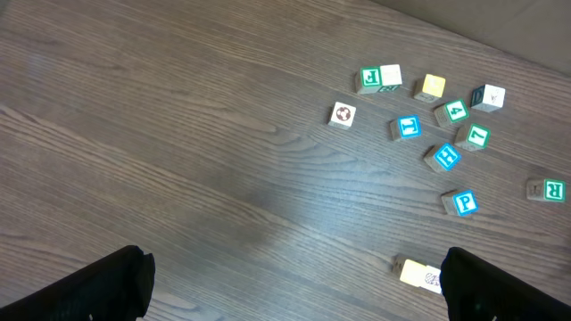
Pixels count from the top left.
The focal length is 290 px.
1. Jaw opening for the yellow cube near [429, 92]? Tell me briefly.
Measured across, the yellow cube near [429, 92] comes to 1.4 in.
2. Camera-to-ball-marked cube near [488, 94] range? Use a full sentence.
The image puts the ball-marked cube near [488, 94] at a depth of 17.0 in.
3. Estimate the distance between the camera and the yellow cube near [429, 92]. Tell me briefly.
The yellow cube near [429, 92] sits 16.9 in from the camera.
